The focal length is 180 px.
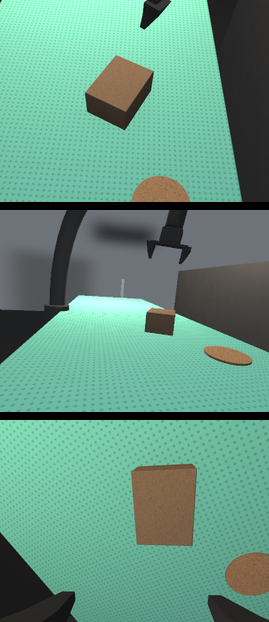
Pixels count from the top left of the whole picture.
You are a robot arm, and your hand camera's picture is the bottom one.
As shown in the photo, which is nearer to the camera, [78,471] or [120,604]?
[78,471]

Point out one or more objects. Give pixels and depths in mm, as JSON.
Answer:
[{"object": "box", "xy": [164, 504], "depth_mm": 226}, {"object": "coaster", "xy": [254, 573], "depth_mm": 296}]

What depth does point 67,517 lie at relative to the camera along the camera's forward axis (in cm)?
32.4

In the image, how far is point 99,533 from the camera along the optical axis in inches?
12.80

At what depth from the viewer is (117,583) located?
1.190 feet

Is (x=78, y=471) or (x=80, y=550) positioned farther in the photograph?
(x=80, y=550)

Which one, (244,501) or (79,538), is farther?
(79,538)

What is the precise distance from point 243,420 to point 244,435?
0.056 ft

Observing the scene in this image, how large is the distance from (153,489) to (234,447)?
0.400 ft

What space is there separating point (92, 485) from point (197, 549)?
0.20 metres

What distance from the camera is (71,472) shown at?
0.29 metres

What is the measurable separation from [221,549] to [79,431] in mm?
281

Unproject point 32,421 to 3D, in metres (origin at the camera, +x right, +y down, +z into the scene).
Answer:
(-0.148, -0.144, 0.271)

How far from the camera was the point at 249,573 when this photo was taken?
298mm

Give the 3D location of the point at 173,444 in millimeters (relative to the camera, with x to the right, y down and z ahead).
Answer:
(53, -103, 248)

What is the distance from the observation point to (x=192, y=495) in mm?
215

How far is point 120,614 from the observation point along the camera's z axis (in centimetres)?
39.6

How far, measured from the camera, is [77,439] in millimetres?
269
